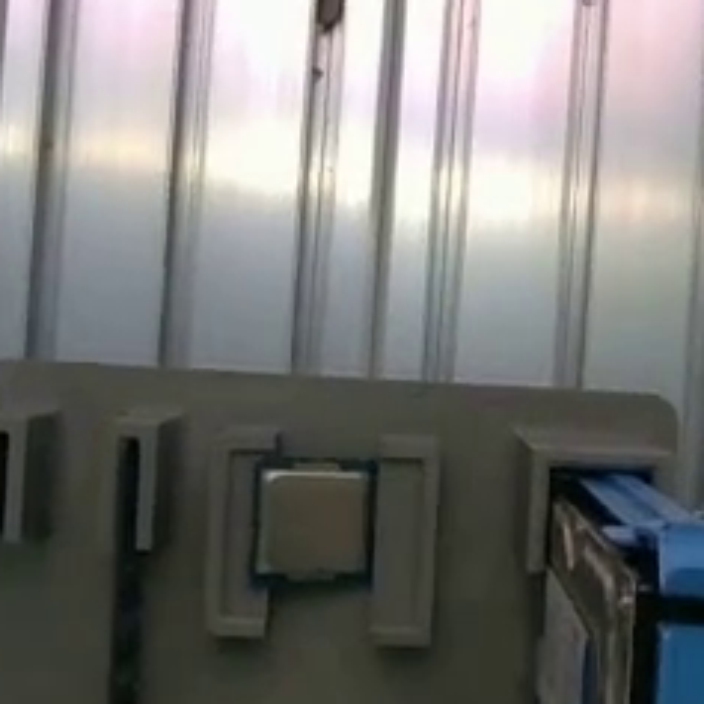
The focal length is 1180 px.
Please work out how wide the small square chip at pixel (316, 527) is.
0.031 metres.

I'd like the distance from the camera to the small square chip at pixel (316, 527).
0.337 metres.

